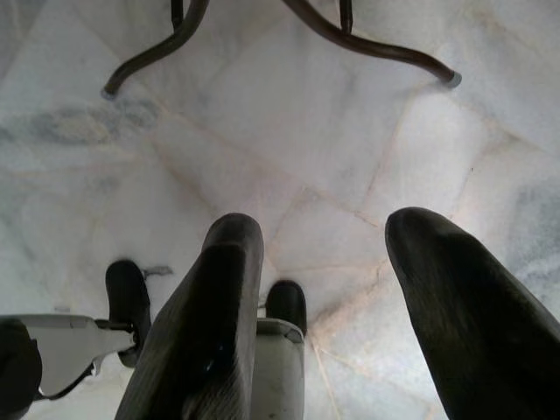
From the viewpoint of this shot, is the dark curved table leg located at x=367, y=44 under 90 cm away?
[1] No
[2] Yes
2
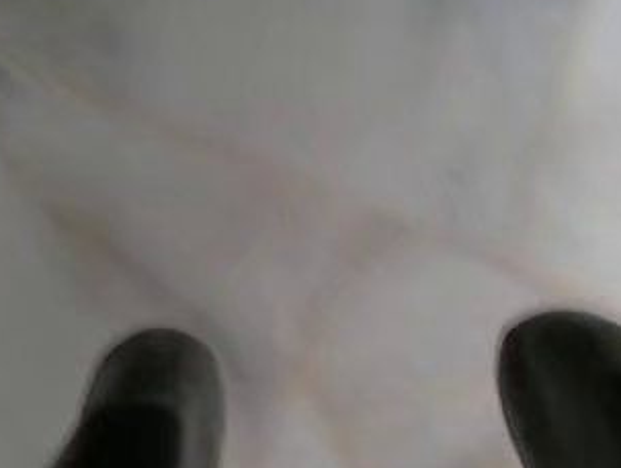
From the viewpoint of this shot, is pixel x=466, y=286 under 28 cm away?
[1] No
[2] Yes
1
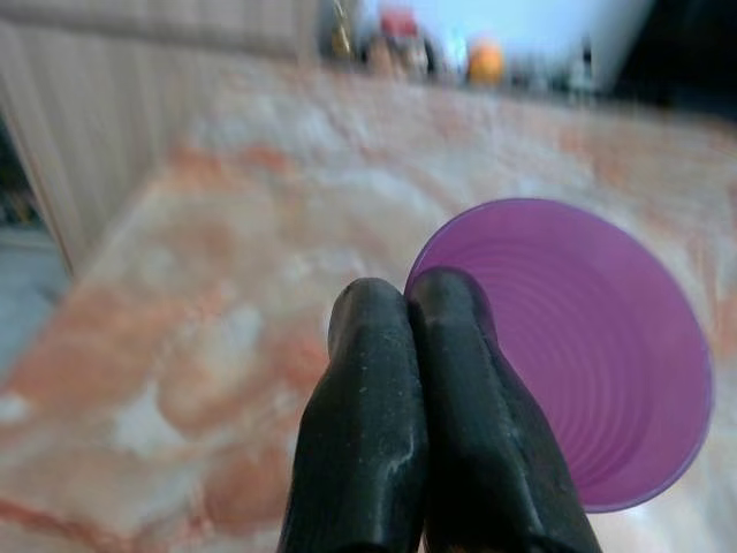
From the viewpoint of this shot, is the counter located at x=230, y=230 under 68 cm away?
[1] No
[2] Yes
2
